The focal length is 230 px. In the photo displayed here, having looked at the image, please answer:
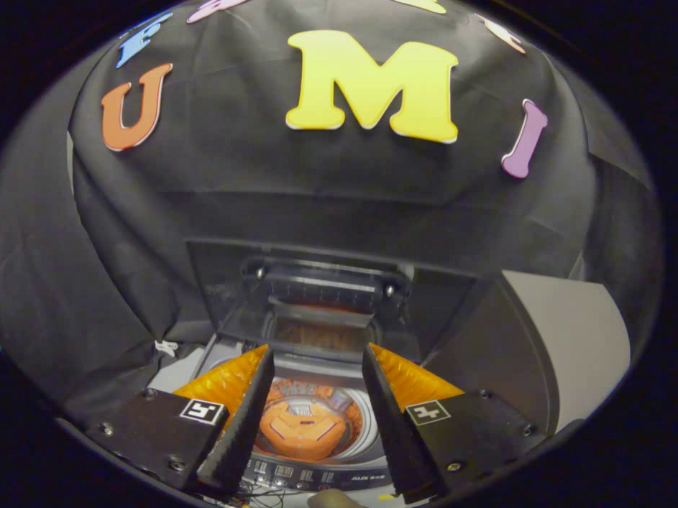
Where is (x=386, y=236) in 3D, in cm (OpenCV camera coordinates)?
(12.1, -5.0, 58.2)

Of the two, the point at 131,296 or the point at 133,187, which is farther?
the point at 131,296

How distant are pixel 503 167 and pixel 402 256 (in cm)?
41.2

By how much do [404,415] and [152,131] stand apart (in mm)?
723

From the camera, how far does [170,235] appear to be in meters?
0.562

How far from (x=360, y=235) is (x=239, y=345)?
15.85 inches

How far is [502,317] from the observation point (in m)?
0.220

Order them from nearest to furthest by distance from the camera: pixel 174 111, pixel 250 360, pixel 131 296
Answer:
pixel 250 360
pixel 174 111
pixel 131 296

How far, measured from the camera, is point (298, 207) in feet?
1.724

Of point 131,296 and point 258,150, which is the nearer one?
point 258,150

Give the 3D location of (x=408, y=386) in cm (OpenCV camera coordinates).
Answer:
(3.5, 7.3, 9.1)

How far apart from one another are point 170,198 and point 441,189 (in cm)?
69.4

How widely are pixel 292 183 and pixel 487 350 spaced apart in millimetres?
506

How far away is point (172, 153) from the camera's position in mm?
407

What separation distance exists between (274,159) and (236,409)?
1.639 ft

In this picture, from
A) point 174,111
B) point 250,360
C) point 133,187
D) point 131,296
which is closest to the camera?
point 250,360

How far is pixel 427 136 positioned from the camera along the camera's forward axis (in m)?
0.401

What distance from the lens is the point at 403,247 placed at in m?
0.606

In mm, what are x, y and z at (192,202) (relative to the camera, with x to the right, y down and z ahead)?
(-379, -156, 503)

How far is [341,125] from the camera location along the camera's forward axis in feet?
1.311

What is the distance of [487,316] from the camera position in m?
0.248

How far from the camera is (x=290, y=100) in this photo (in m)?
0.359

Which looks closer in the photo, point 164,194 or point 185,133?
point 185,133
